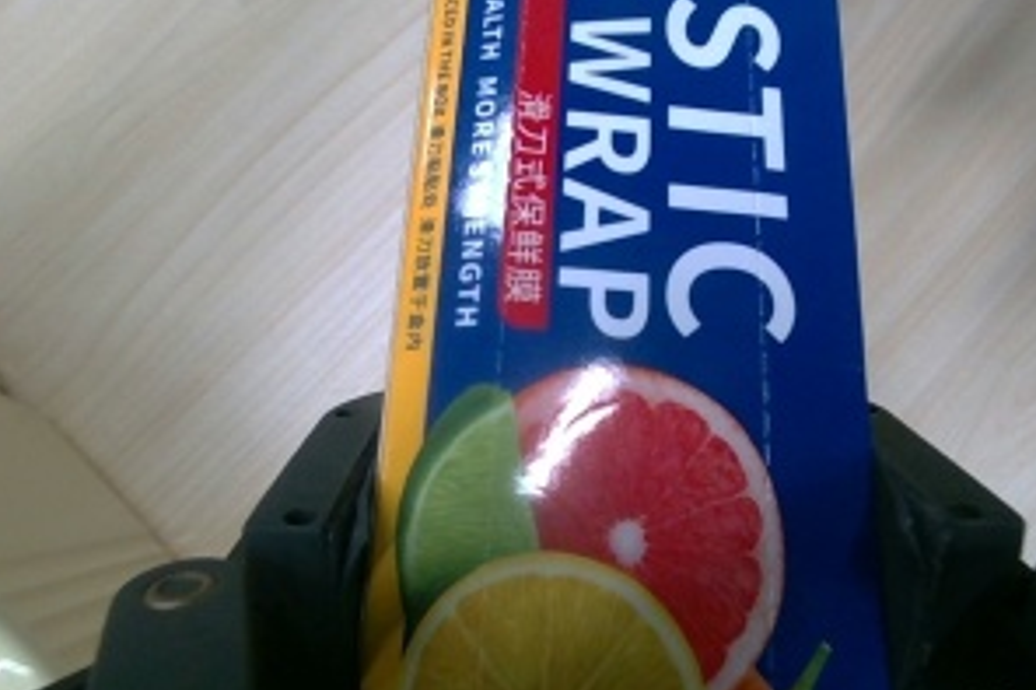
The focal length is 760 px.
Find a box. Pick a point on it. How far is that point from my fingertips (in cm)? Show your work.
Where the fingertips would meet: pixel (590, 446), depth ~ 11.4 cm
Box: pixel (624, 646), depth ~ 7.6 cm
Forward = object depth - fingertip depth = 7.6 - 11.4 = -3.8 cm
Right of the fingertips ~ 0.0 cm
Down from the fingertips ~ 1.8 cm
Total distance = sqrt(forward**2 + right**2 + down**2) = sqrt((-3.8)**2 + 0.0**2 + 1.8**2) = 4.2 cm
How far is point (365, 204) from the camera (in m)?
0.306
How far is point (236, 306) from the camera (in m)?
0.300
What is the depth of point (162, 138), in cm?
30.2
